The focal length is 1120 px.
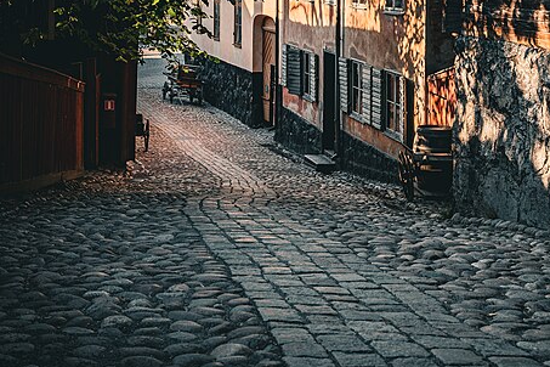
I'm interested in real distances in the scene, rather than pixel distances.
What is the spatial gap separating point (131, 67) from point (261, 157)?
6396 millimetres

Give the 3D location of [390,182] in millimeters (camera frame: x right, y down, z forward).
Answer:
(2220, -10, 21439)

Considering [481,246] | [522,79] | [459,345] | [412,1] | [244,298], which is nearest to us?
[459,345]

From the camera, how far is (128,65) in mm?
21868

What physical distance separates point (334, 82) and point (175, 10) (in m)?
10.9

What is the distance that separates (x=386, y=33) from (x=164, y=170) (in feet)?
17.1

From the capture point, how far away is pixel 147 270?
7772 millimetres

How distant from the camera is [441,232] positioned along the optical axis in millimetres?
10778

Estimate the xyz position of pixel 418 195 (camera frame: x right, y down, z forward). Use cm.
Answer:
(208, 17, 1611)

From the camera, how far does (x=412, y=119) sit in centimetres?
2003

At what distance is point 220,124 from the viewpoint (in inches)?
1407

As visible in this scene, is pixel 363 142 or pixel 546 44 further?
pixel 363 142

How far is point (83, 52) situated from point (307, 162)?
7.95 metres

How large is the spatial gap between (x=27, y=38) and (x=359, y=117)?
9982mm

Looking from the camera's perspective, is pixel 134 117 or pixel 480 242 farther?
pixel 134 117

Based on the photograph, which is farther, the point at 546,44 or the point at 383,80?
the point at 383,80

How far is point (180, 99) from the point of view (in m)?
42.6

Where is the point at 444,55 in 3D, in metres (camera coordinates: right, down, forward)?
(2.96, -2.23, 19.26)

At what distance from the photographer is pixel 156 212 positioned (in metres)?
12.1

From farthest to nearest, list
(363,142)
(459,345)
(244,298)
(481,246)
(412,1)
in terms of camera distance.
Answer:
(363,142) > (412,1) > (481,246) > (244,298) > (459,345)

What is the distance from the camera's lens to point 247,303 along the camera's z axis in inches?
259

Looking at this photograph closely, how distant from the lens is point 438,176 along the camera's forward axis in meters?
15.7

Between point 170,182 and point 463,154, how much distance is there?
23.8ft
